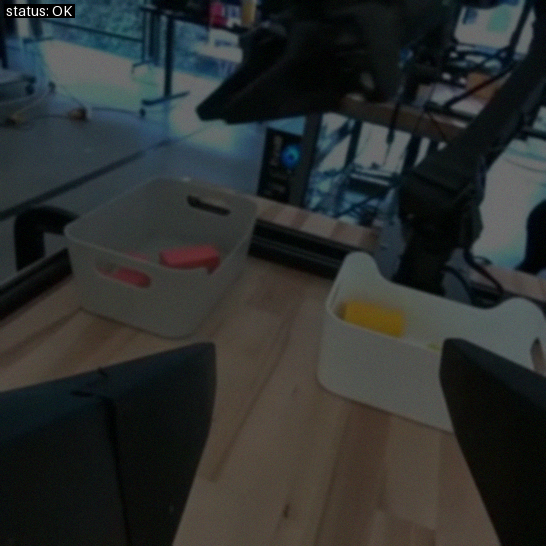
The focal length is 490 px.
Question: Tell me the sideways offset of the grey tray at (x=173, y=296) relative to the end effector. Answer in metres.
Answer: 0.113 m left

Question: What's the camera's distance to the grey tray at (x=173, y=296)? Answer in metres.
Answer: Around 0.451 m

